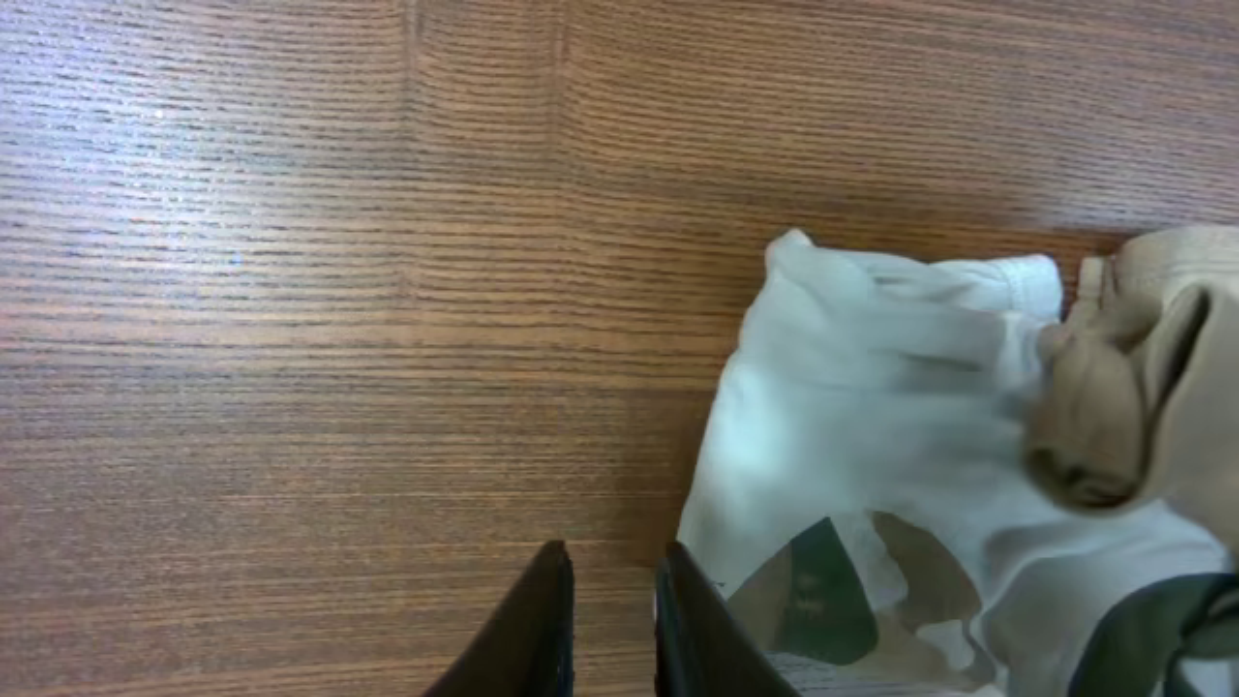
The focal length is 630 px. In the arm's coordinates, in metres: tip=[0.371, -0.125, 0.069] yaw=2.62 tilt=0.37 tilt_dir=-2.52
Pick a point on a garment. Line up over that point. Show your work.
Garment: at (876, 535)
Spot straight below the gripper: (571, 437)
Error right in the image ≈ 0.083 m
Error up in the image ≈ -0.026 m
Image right, in the arm's axes = (cos(yaw), sin(yaw)) = (cos(2.62), sin(2.62)) = (-0.867, 0.498)
Image up, in the arm's axes = (-sin(yaw), cos(yaw)) = (-0.498, -0.867)
Move = error right · image right + error up · image up = 0.083 · (-0.867, 0.498) + (-0.026) · (-0.498, -0.867) = (-0.059, 0.064) m
Target = tip + move = (0.371, -0.125) + (-0.059, 0.064) = (0.312, -0.061) m
Distance to move = √((-0.059)² + 0.064²) = 0.087 m
Already lined up (within 0.02 m)? 0.087 ≥ 0.02, so no
